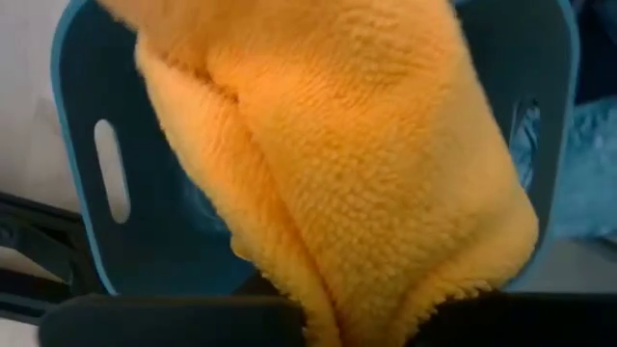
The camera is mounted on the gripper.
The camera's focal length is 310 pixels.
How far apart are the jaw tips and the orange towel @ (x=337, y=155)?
Approximately 5.7 centimetres.
